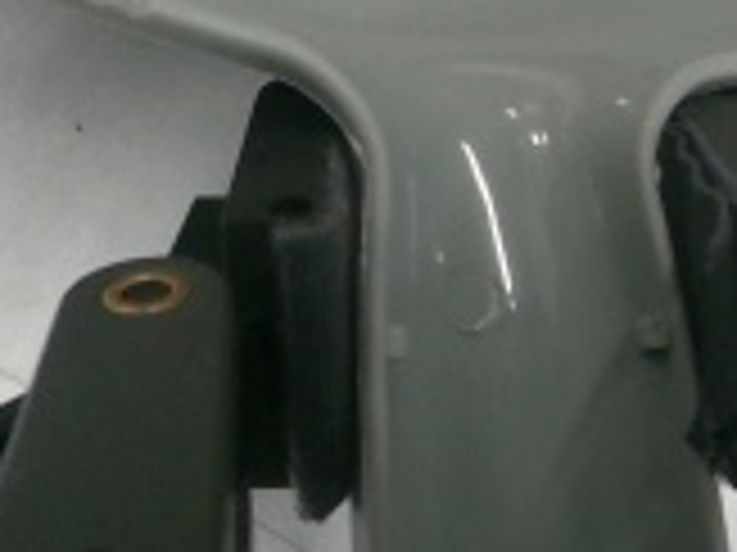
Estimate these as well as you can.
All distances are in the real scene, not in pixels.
(1) Point (418, 278) and point (33, 441): distance? Roughly is fine.
Solution: 4 cm.
(2) depth check: point (33, 441) beyond point (418, 278)? Yes or no?
Solution: No.
(3) Estimate the camera's range to point (314, 468). Roughly is fine.
Solution: 8 cm.
(4) distance from camera to point (391, 246)? Roughly is fine.
Solution: 9 cm.
(5) Estimate depth: point (210, 228). Roughly is fine.
Solution: 9 cm.
(6) Tell me the distance from the viewpoint to point (422, 128). Roughly is fine.
Solution: 10 cm.
